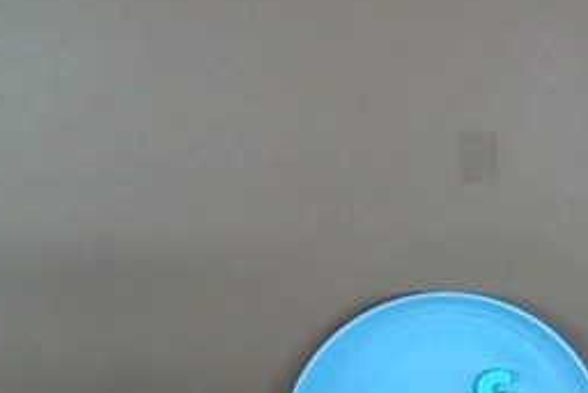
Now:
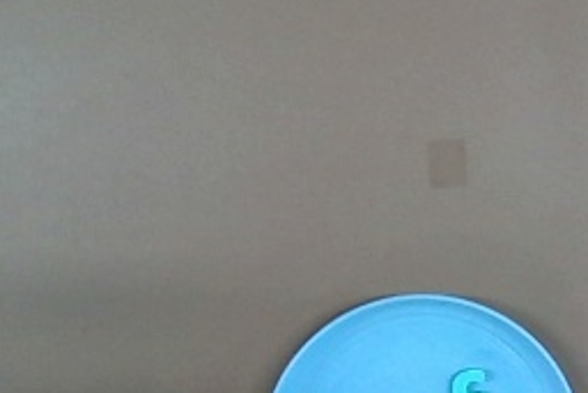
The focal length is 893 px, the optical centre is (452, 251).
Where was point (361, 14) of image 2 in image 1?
[393, 2]
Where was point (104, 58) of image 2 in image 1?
[126, 41]
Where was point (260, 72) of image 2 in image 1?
[287, 59]
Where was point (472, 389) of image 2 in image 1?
[497, 390]
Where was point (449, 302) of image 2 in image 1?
[476, 301]
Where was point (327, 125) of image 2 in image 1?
[354, 115]
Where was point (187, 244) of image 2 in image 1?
[207, 235]
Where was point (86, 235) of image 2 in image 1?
[104, 223]
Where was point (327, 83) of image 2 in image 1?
[355, 72]
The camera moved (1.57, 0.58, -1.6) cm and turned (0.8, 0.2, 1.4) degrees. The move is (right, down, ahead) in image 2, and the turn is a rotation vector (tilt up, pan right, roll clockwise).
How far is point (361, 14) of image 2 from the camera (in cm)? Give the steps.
Match in image 1: (393, 2)
Lens distortion: small
Corrected for the turn = (393, 2) rotated by (-0.8, -0.2, -1.4) degrees = (384, 17)
Disparity in x = 384 - 361 = 23 px
Pixels from centre = 384 - 452 = -68 px
Depth = (focal length · move right - pixels from centre · move ahead) / disparity = (893 · 1.57 - (-68) · (-1.6)) / 23 = (1402.01 - 108.8) / 23 = 1293.21 / 23 = 56.2 cm
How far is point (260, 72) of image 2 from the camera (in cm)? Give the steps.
Match in image 1: (287, 59)
Lens distortion: small
Corrected for the turn = (287, 59) rotated by (-0.8, -0.2, -1.4) degrees = (280, 76)
Disparity in x = 280 - 260 = 20 px
Pixels from centre = 280 - 452 = -172 px
Depth = (focal length · move right - pixels from centre · move ahead) / disparity = (893 · 1.57 - (-172) · (-1.6)) / 20 = (1402.01 - 275.2) / 20 = 1126.81 / 20 = 56.3 cm
